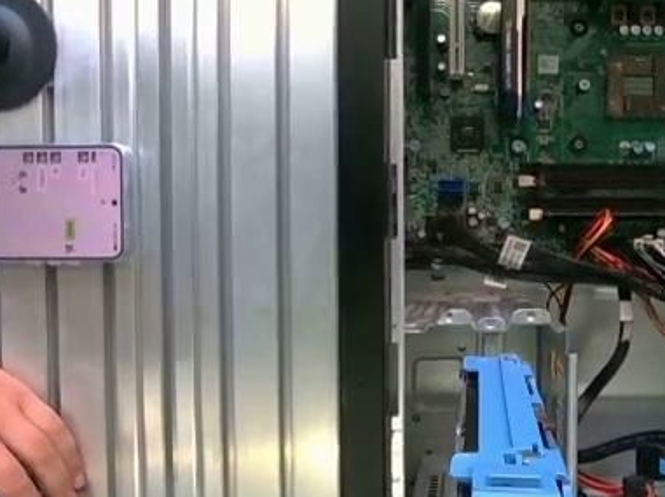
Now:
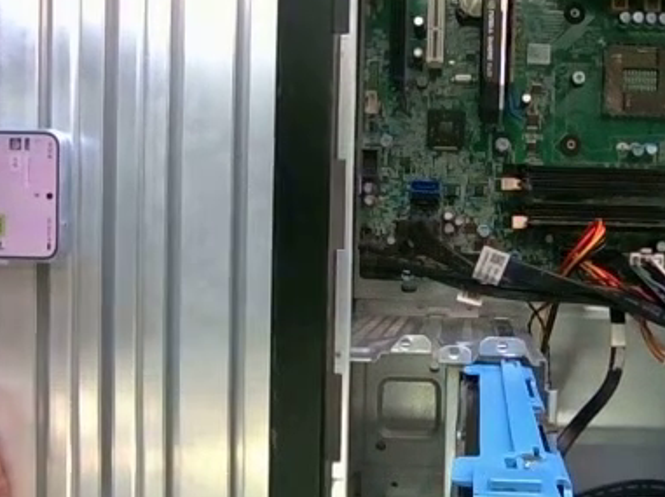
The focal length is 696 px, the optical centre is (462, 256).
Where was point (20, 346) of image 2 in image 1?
[89, 336]
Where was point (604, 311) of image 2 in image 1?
[612, 291]
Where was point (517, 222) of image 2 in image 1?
[534, 214]
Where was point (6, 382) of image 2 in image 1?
[78, 370]
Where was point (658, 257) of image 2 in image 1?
[659, 242]
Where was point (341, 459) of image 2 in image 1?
[398, 413]
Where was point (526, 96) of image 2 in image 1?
[537, 103]
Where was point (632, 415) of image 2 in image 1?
[640, 385]
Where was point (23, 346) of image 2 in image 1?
[93, 336]
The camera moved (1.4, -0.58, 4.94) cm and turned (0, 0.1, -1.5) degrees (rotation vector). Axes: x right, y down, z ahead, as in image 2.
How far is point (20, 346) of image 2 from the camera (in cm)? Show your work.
Same point in image 1: (89, 336)
Lens distortion: too large to triangulate
Depth ≈ 41.7 cm
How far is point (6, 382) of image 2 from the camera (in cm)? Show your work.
Same point in image 1: (78, 370)
Lens distortion: too large to triangulate
Depth ≈ 41.7 cm
